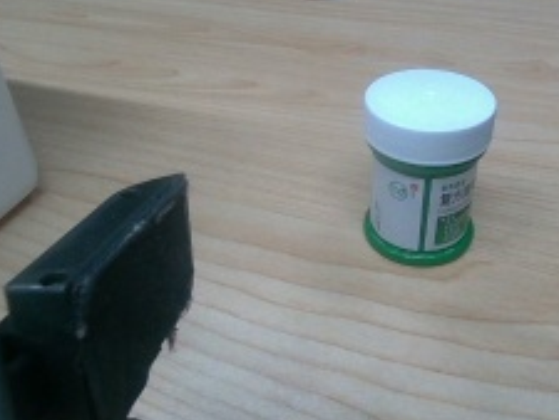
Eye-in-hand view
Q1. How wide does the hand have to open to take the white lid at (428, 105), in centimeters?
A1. 3.7 centimeters

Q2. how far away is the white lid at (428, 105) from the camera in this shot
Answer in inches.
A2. 6.4 inches

